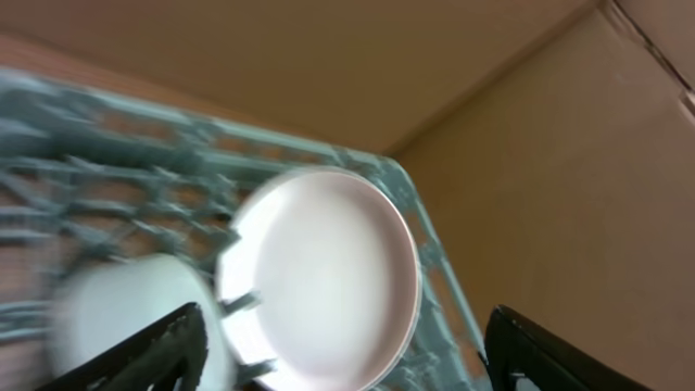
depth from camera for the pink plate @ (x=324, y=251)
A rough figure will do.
The pink plate @ (x=324, y=251) sits about 12 inches away.
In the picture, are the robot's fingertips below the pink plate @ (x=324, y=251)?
Yes.
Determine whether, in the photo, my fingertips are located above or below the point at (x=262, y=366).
In the photo, the fingertips are above the point at (x=262, y=366).
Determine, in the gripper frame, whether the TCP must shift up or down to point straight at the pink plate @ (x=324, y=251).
In the gripper frame, the vertical direction toward the pink plate @ (x=324, y=251) is down.
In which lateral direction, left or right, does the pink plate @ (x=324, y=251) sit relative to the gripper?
Looks like left.
